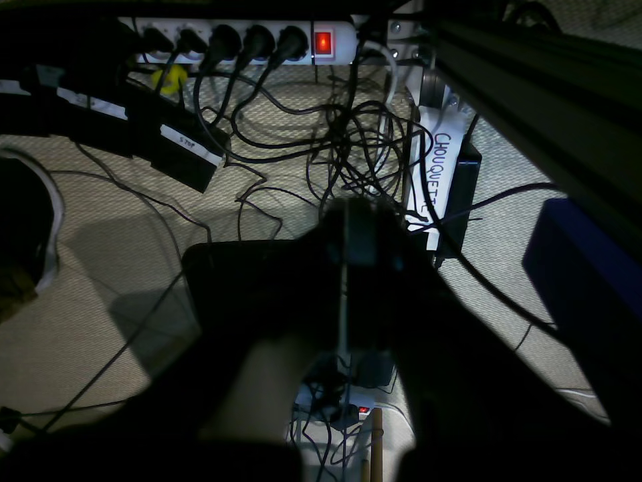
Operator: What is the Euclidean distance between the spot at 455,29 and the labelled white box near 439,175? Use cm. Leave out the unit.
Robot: 23.5
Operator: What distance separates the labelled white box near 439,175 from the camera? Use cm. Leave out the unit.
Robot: 55.3
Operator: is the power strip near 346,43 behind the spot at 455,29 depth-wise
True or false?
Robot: True.
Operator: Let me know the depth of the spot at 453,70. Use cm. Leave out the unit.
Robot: 36.0
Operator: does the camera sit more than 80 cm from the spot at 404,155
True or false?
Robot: False.
